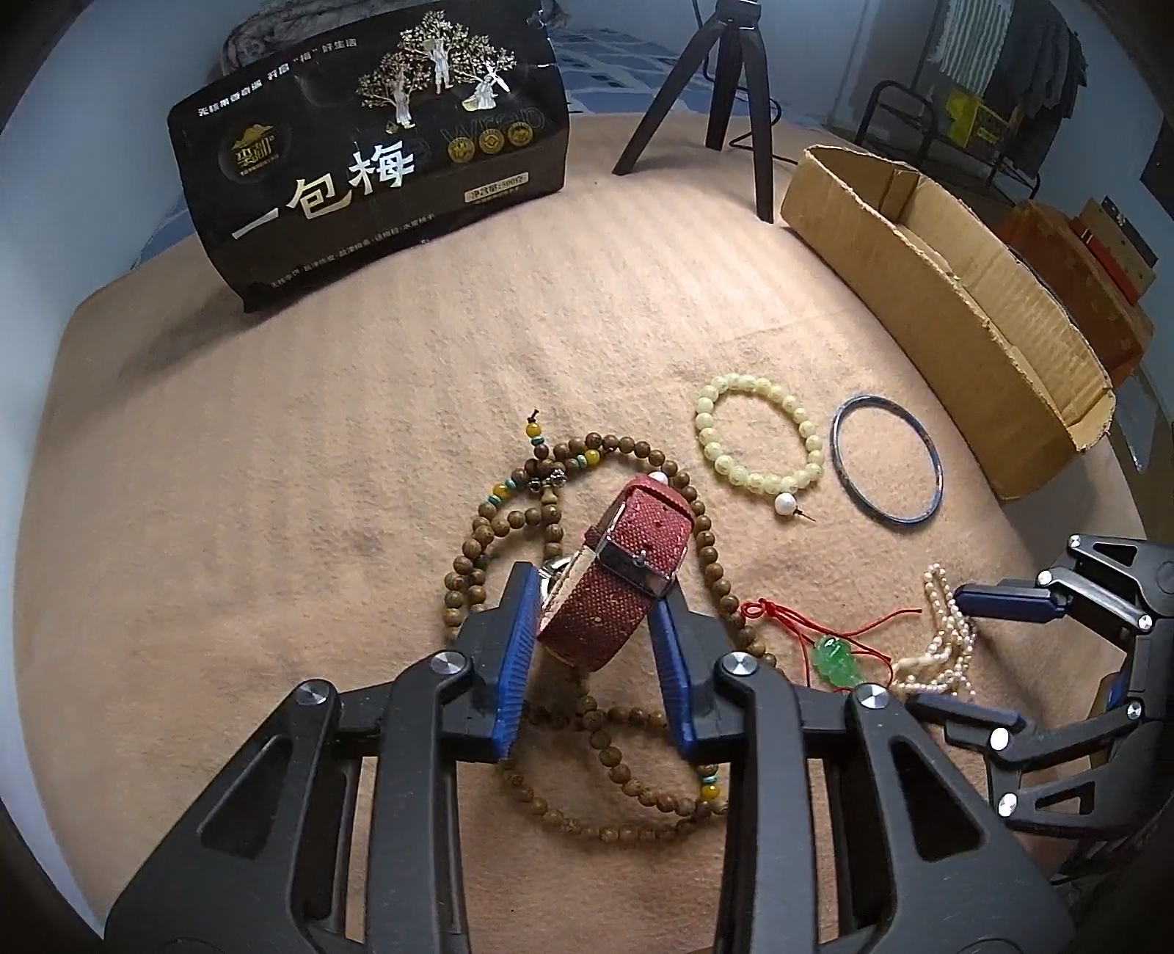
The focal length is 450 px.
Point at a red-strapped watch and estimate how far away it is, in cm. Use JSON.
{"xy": [629, 558], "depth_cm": 10.4}
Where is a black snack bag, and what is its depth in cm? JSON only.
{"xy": [360, 144], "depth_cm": 18.2}
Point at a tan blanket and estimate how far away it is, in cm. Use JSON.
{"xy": [250, 508], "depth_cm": 15.9}
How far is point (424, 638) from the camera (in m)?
0.142
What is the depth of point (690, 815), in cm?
11.3
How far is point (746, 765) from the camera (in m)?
0.055
